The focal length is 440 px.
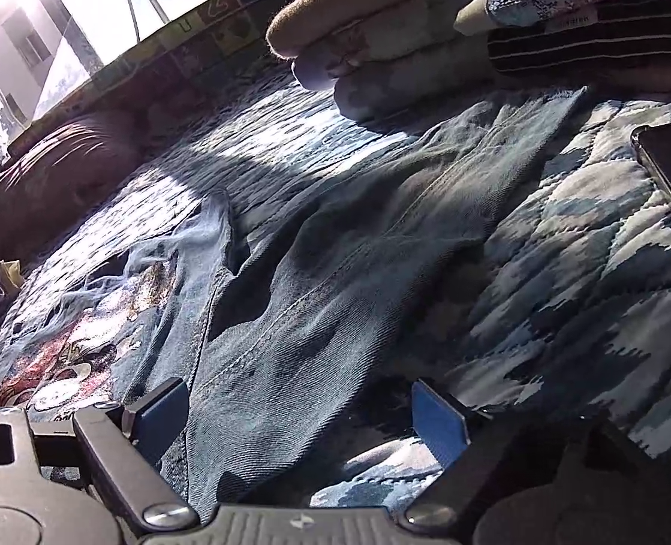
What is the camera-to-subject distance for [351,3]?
37.5cm

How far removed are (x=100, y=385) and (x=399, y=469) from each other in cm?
19.9

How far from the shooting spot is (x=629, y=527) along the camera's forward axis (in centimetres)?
4.7

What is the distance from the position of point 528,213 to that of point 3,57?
212.6cm

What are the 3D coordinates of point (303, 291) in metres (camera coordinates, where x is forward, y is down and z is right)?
(0.215, 0.009, -0.015)

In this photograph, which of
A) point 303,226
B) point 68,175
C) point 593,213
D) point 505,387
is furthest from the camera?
point 68,175

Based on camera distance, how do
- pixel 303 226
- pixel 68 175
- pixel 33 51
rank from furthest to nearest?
pixel 33 51, pixel 68 175, pixel 303 226

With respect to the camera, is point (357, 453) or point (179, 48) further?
point (179, 48)

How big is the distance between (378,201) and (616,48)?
19.2 cm

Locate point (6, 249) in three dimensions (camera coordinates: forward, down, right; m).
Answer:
(1.152, -0.080, -1.052)

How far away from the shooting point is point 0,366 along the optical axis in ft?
1.269

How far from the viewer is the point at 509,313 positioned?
6.00 inches

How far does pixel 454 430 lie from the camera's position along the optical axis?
0.096m

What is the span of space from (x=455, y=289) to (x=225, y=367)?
0.107 meters

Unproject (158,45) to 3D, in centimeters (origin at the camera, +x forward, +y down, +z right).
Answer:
(150.4, -90.4, -68.1)

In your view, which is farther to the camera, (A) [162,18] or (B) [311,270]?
(A) [162,18]

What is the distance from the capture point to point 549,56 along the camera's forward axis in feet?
0.874

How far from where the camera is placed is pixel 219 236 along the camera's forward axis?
1.122 feet

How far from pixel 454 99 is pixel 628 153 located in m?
0.211

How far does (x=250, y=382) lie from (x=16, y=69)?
203.1 cm

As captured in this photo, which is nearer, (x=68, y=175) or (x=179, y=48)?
(x=68, y=175)

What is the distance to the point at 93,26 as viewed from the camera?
1.445 m

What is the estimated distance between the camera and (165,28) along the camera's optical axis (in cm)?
147.6
